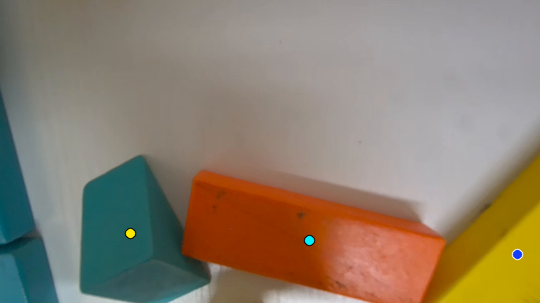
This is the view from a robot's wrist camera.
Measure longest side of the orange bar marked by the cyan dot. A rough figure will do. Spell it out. eighty-seven millimetres
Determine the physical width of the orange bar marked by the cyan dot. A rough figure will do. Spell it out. thirty millimetres
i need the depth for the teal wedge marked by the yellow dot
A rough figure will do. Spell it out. ninety-three millimetres
